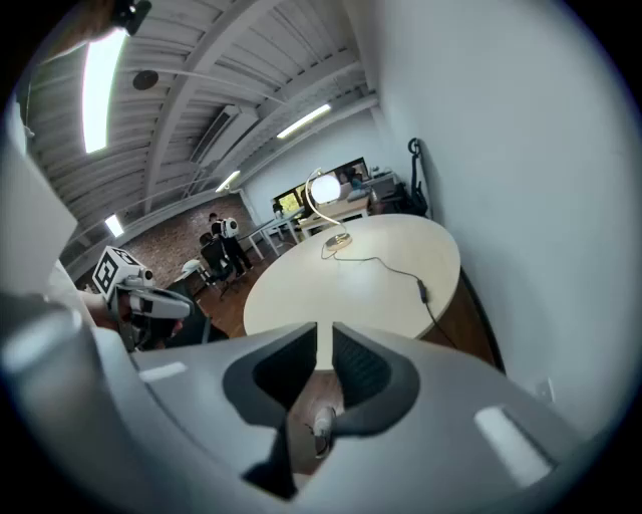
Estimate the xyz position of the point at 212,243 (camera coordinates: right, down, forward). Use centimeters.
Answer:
(-199.6, -16.3, 236.8)

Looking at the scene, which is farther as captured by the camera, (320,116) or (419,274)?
(320,116)

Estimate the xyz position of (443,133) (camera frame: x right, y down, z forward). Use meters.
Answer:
(0.784, -0.776, 0.666)

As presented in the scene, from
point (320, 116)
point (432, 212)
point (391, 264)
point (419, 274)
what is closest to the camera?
point (419, 274)

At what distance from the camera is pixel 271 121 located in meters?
2.630

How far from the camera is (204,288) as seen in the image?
3.806 metres

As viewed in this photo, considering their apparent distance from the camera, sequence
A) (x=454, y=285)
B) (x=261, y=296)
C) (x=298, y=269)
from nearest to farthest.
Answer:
(x=454, y=285)
(x=261, y=296)
(x=298, y=269)

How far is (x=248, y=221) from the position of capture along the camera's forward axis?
5.584m

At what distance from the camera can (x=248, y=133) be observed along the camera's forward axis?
2.334 meters

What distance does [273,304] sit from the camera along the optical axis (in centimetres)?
56.8

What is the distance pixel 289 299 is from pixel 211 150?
11.156 feet

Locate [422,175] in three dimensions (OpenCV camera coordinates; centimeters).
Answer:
(118.8, -92.2, 149.6)

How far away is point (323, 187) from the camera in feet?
2.051

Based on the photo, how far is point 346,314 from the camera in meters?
0.389

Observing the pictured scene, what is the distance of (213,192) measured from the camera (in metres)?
4.269

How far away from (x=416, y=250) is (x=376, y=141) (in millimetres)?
3968

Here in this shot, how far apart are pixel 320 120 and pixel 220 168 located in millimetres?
2944

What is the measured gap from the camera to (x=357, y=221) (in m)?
1.015

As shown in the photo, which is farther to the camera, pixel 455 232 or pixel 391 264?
pixel 455 232

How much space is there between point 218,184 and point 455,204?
5.919 meters

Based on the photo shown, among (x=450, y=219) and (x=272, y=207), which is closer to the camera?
(x=450, y=219)

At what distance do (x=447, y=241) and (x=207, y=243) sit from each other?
3123mm

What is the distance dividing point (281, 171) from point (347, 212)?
4088 mm
